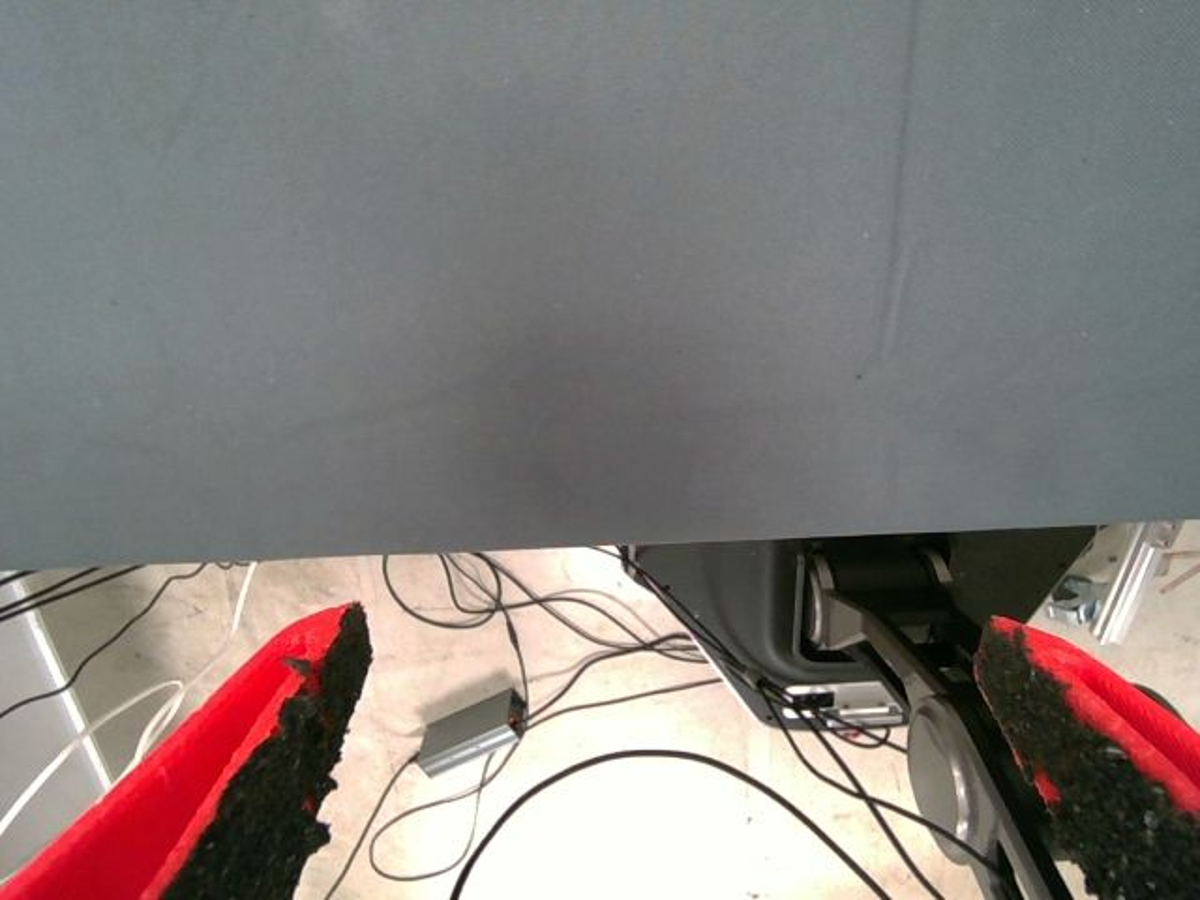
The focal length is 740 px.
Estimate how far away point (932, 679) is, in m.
0.67
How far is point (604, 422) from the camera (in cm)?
27.1
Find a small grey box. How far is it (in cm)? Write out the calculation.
Pixel: (473, 732)
Edges: (418, 757), (524, 709)
Size in pixels = sqrt((524 - 418)^2 + (757 - 709)^2) = 116 px
Actual size ≈ 22.9 cm
Distance from the camera = focal length * actual size / size in pixels = 740 * 22.9 / 116 = 146.1 cm
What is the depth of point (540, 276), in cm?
25.0
